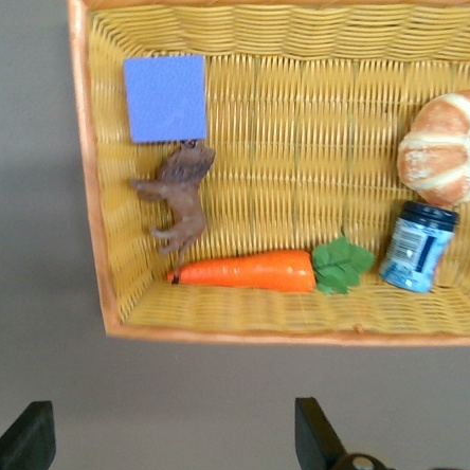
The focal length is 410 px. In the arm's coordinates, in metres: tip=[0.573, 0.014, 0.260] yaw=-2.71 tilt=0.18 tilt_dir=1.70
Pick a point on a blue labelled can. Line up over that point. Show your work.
Blue labelled can: at (417, 247)
Going straight down, the gripper lands at: (203, 242)
Gap right in the image ≈ 0.194 m
Gap up in the image ≈ 0.004 m
Image right, in the arm's axes = (cos(yaw), sin(yaw)) = (cos(-2.71), sin(-2.71)) = (-0.908, -0.418)
Image up, in the arm's axes = (-sin(yaw), cos(yaw)) = (0.418, -0.908)
Move = gap right × image right + gap up × image up = 0.194 × (-0.908, -0.418) + 0.004 × (0.418, -0.908) = (-0.174, -0.085) m
Target = tip + move = (0.573, 0.014) + (-0.174, -0.085) = (0.399, -0.071) m
Distance to move = √((-0.174)² + (-0.085)²) = 0.194 m
Lined up already (within 0.02 m)? 0.194 ≥ 0.02, so no
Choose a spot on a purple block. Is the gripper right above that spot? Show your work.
Purple block: at (165, 97)
Going straight down, the gripper lands at: (203, 242)
Gap right in the image ≈ -0.023 m
Gap up in the image ≈ 0.131 m
Image right, in the arm's axes = (cos(yaw), sin(yaw)) = (cos(-2.71), sin(-2.71)) = (-0.908, -0.418)
Image up, in the arm's axes = (-sin(yaw), cos(yaw)) = (0.418, -0.908)
Move = gap right × image right + gap up × image up = -0.023 × (-0.908, -0.418) + 0.131 × (0.418, -0.908) = (0.076, -0.109) m
Target = tip + move = (0.573, 0.014) + (0.076, -0.109) = (0.649, -0.095) m
Distance to move = √(0.076² + (-0.109)²) = 0.133 m
Lined up (within 0.02 m)? 0.133 ≥ 0.02, so no
